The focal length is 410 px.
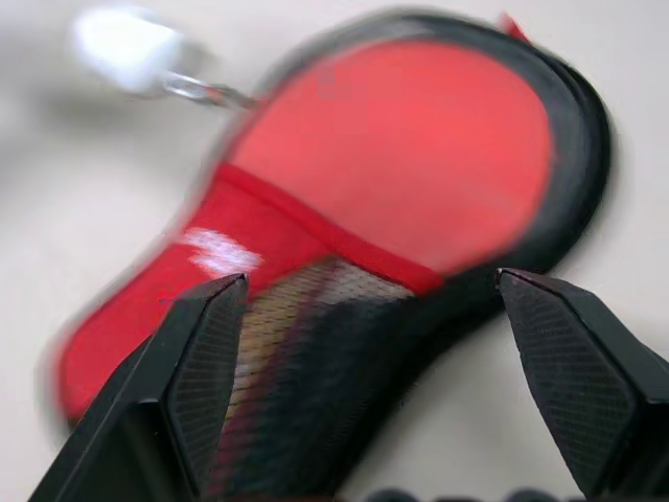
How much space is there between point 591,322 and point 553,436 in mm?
25

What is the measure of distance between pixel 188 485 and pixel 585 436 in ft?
0.216

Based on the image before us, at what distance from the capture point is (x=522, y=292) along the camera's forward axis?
92 mm

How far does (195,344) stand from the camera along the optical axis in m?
0.068

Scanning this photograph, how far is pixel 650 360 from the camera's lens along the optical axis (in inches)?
2.43

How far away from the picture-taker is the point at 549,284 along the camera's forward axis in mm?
83

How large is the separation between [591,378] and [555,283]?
2.3cm

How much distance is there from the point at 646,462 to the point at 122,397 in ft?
0.249

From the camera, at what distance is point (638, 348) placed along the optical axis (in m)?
0.064

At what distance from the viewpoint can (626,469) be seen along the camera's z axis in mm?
62

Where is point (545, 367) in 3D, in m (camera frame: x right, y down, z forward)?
(0.043, 0.023, 0.081)

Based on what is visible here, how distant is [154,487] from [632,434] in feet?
0.231

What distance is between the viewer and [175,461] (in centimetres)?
6.2

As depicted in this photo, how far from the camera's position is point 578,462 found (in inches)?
2.74

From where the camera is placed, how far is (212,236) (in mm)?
159

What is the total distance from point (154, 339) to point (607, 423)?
0.074 m

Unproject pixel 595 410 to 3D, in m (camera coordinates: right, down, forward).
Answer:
(0.043, 0.026, 0.066)

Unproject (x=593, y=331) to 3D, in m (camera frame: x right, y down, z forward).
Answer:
(0.044, 0.013, 0.068)
